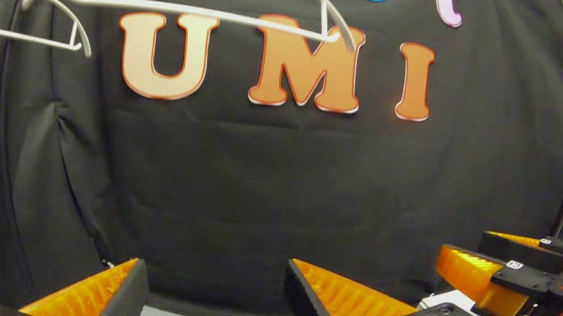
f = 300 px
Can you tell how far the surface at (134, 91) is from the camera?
0.795 m.
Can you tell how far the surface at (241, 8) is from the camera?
0.756 m.
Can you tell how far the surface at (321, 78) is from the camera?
0.831 m.
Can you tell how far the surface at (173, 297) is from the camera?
0.999 m.
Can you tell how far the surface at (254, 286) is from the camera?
0.990 m.
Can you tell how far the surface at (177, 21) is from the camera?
0.751 m.
